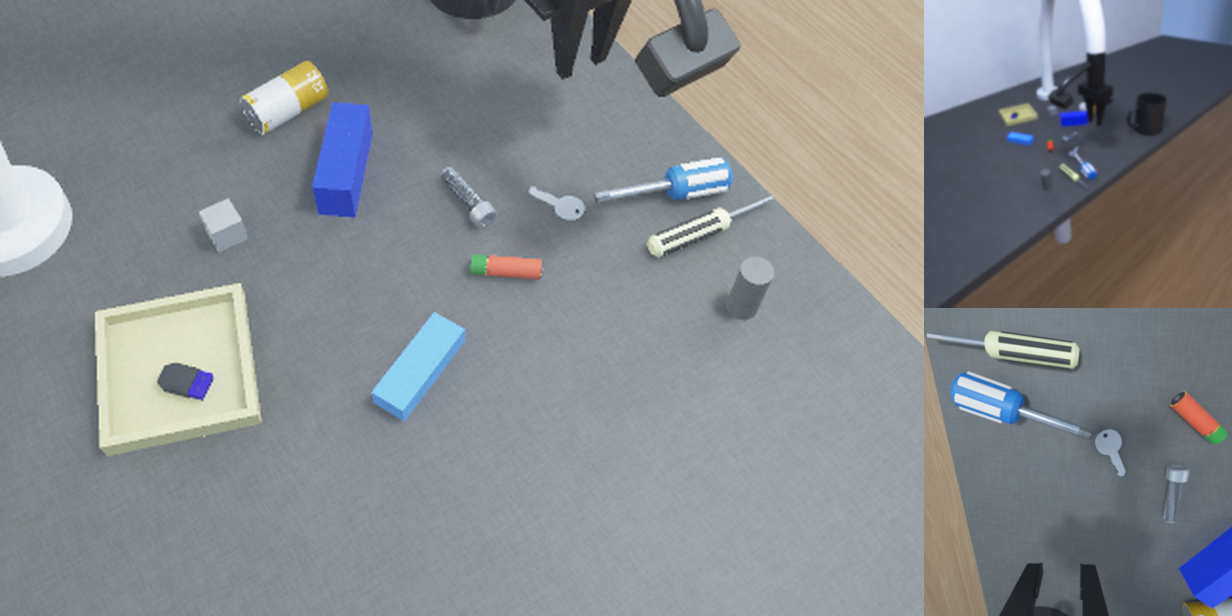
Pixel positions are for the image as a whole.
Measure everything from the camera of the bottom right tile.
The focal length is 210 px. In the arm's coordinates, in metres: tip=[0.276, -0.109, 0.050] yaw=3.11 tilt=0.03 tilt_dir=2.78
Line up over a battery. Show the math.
Battery: at (1198, 418)
Going straight down, the gripper lands at: (1067, 490)
Error right in the image ≈ 0.101 m
Error up in the image ≈ 0.071 m
Image right, in the arm's axes = (cos(yaw), sin(yaw)) = (cos(3.11), sin(3.11)) = (-1.000, 0.032)
Image up, in the arm's axes = (-sin(yaw), cos(yaw)) = (-0.032, -1.000)
Move = error right × image right + error up × image up = 0.101 × (-1.000, 0.032) + 0.071 × (-0.032, -1.000) = (-0.103, -0.068) m
Target = tip + move = (0.276, -0.109) + (-0.103, -0.068) = (0.173, -0.177) m
Distance to move = √((-0.103)² + (-0.068)²) = 0.123 m
Lined up already (within 0.02 m)? 0.123 ≥ 0.02, so no
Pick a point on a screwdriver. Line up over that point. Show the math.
Screwdriver: at (1002, 403)
Going straight down, the gripper lands at: (1067, 490)
Error right in the image ≈ -0.043 m
Error up in the image ≈ 0.081 m
Image right, in the arm's axes = (cos(yaw), sin(yaw)) = (cos(3.11), sin(3.11)) = (-1.000, 0.032)
Image up, in the arm's axes = (-sin(yaw), cos(yaw)) = (-0.032, -1.000)
Move = error right × image right + error up × image up = -0.043 × (-1.000, 0.032) + 0.081 × (-0.032, -1.000) = (0.040, -0.082) m
Target = tip + move = (0.276, -0.109) + (0.040, -0.082) = (0.316, -0.191) m
Distance to move = √(0.040² + (-0.082)²) = 0.091 m
Lined up already (within 0.02 m)? 0.091 ≥ 0.02, so no
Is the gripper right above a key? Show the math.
Key: at (1110, 447)
Going straight down, the gripper lands at: (1067, 490)
Error right in the image ≈ 0.037 m
Error up in the image ≈ 0.043 m
Image right, in the arm's axes = (cos(yaw), sin(yaw)) = (cos(3.11), sin(3.11)) = (-1.000, 0.032)
Image up, in the arm's axes = (-sin(yaw), cos(yaw)) = (-0.032, -1.000)
Move = error right × image right + error up × image up = 0.037 × (-1.000, 0.032) + 0.043 × (-0.032, -1.000) = (-0.038, -0.042) m
Target = tip + move = (0.276, -0.109) + (-0.038, -0.042) = (0.238, -0.151) m
Distance to move = √((-0.038)² + (-0.042)²) = 0.057 m
Lined up (within 0.02 m)? 0.057 ≥ 0.02, so no
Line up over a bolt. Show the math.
Bolt: at (1174, 490)
Going straight down, the gripper lands at: (1067, 490)
Error right in the image ≈ 0.093 m
Error up in the image ≈ 0.010 m
Image right, in the arm's axes = (cos(yaw), sin(yaw)) = (cos(3.11), sin(3.11)) = (-1.000, 0.032)
Image up, in the arm's axes = (-sin(yaw), cos(yaw)) = (-0.032, -1.000)
Move = error right × image right + error up × image up = 0.093 × (-1.000, 0.032) + 0.010 × (-0.032, -1.000) = (-0.093, -0.007) m
Target = tip + move = (0.276, -0.109) + (-0.093, -0.007) = (0.183, -0.116) m
Distance to move = √((-0.093)² + (-0.007)²) = 0.093 m
Lined up already (within 0.02 m)? 0.093 ≥ 0.02, so no
